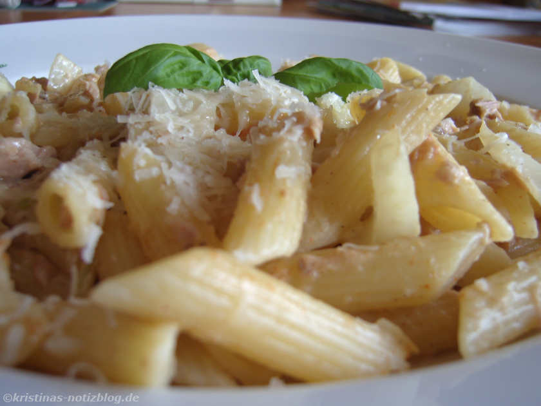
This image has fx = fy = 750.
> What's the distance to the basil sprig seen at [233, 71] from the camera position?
Its depth is about 8 inches.
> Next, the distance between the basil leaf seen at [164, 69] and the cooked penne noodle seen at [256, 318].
3 inches or so.
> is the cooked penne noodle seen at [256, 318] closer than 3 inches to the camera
no
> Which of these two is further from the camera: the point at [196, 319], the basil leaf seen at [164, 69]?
The basil leaf seen at [164, 69], it's more distant.
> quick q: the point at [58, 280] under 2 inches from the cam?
no
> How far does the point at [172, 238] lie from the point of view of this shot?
Depth: 5 inches.
